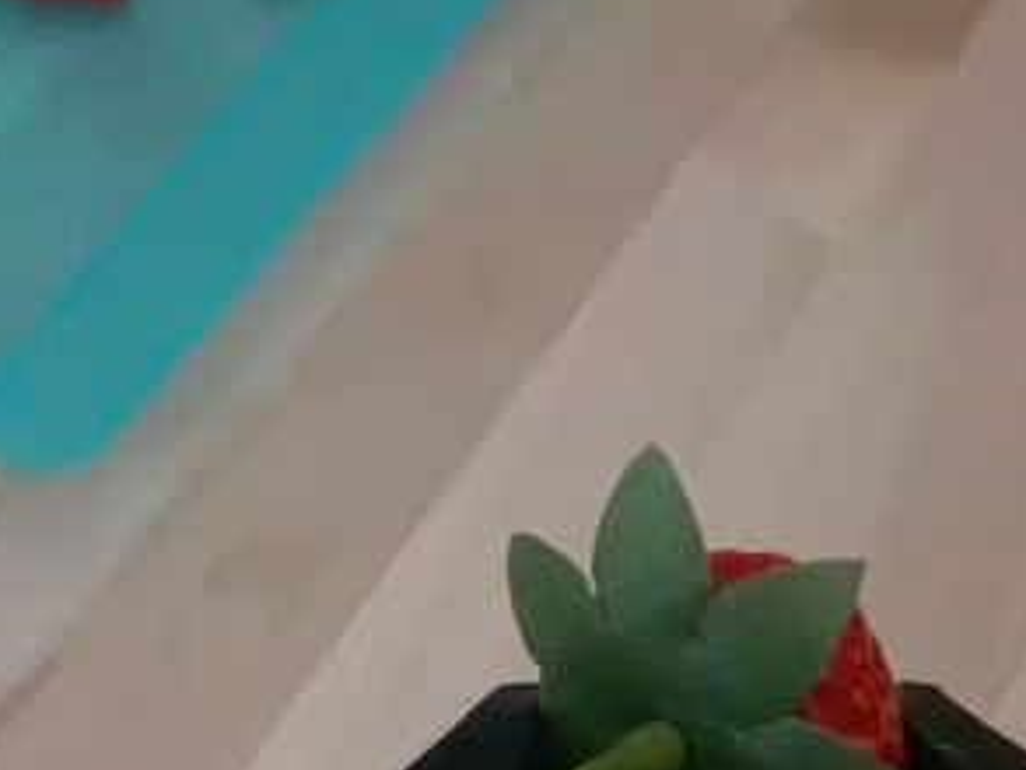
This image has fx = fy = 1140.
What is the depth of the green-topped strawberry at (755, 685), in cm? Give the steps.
True span ≈ 2.8 cm
Edges: (562, 749), (878, 645)
Span in the image = sqrt((878 - 562)^2 + (749 - 645)^2) = 333 px
Depth = focal length * true span / span in the image = 1140 * 2.8 / 333 = 9.6 cm
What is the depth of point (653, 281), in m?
0.292
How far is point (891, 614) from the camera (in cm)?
27.7
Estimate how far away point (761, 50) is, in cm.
31.9
